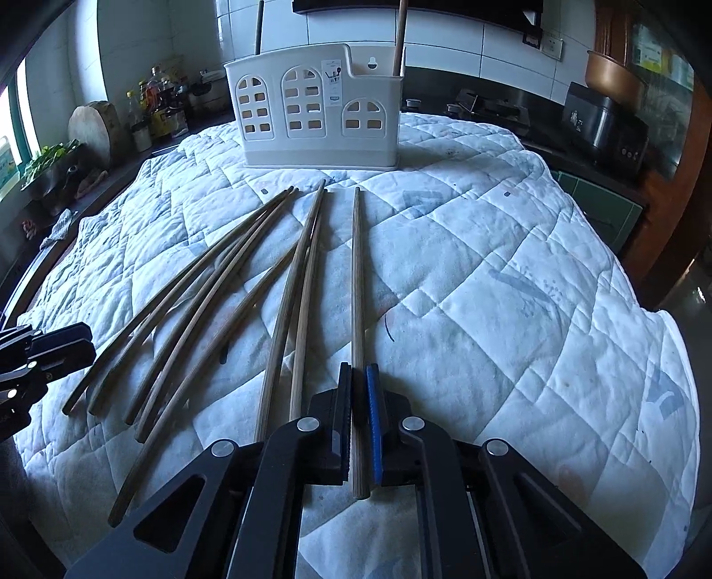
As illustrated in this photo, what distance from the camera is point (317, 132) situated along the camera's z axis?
250 mm

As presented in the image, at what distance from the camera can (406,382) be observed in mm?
129

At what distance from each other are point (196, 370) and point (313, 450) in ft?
0.310

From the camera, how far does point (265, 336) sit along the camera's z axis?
0.147 meters

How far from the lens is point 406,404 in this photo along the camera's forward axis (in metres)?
0.097

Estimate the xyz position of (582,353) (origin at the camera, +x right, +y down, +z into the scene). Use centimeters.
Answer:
(14.7, 3.2, 12.9)

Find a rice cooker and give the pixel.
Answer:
[605,124]

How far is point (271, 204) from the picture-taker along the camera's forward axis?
0.225 meters

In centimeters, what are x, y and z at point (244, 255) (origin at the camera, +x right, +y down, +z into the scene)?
(-7.9, -3.5, 18.5)

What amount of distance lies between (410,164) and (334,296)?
0.217 m

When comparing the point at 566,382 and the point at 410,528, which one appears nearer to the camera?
the point at 410,528

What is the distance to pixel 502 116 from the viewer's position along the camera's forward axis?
597mm

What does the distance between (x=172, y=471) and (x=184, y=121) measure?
997 mm

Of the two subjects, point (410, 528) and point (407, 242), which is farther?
point (407, 242)

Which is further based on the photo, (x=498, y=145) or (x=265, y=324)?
(x=498, y=145)

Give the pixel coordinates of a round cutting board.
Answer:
[91,127]

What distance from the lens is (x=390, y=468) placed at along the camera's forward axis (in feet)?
0.218

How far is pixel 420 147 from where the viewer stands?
1.074 feet

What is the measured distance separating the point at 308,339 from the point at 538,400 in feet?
0.431
